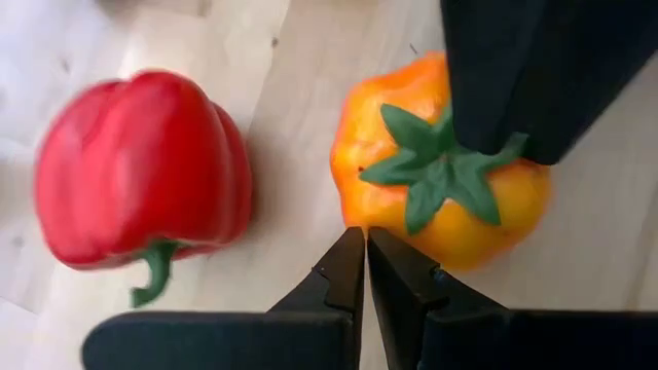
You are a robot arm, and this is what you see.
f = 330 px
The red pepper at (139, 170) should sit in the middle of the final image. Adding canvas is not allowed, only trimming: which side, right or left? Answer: Right.
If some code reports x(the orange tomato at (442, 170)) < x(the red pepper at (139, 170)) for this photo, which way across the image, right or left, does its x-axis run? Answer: Left.
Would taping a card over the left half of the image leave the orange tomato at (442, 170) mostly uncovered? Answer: Yes.
